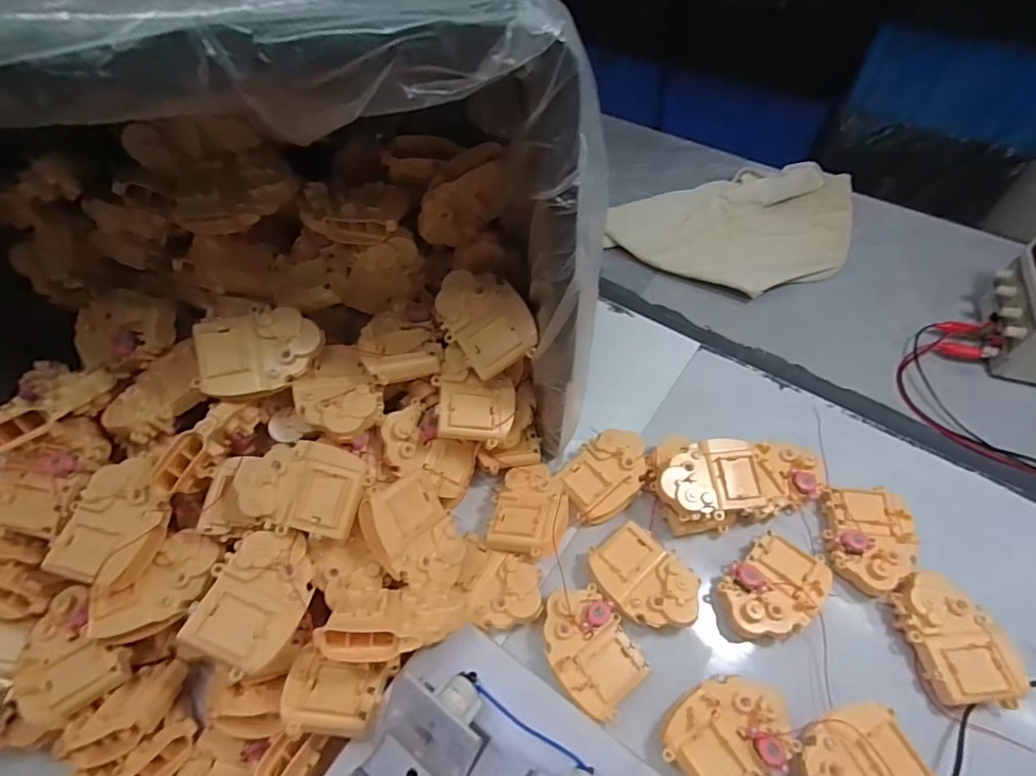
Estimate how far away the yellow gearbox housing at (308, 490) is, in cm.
40.3
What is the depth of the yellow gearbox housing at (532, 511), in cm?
48.0
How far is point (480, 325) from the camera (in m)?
0.434
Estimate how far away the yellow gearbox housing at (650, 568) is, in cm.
46.1
